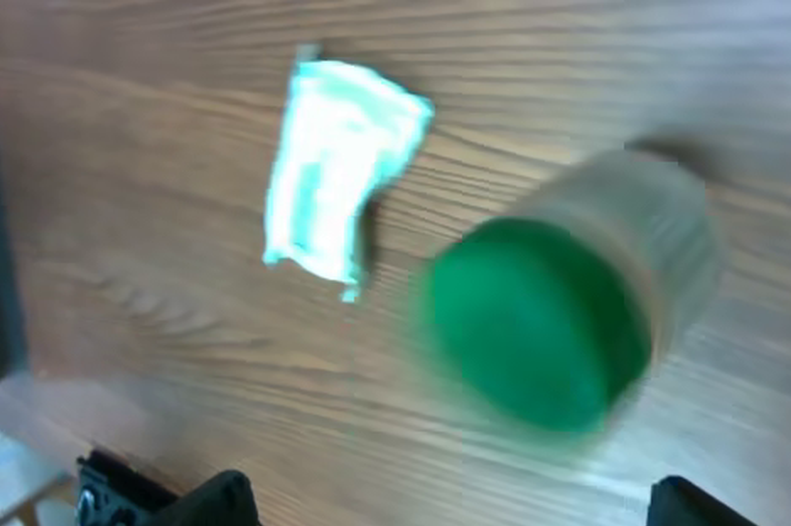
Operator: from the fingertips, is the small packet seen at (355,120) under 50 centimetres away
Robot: Yes
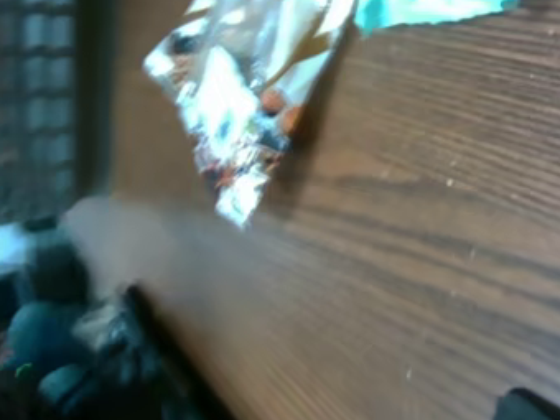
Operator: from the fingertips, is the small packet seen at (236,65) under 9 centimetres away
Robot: No
